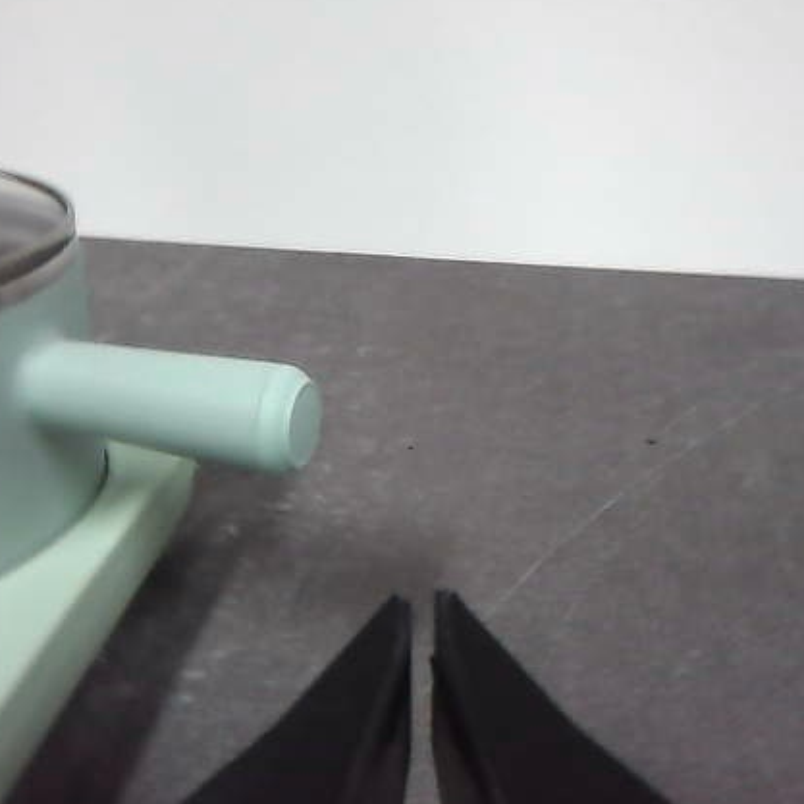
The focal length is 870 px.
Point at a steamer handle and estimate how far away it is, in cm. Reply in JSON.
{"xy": [172, 403], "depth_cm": 24.4}
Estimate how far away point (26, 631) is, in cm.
24.6
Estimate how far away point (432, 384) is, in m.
0.52
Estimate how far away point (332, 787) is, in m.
0.07
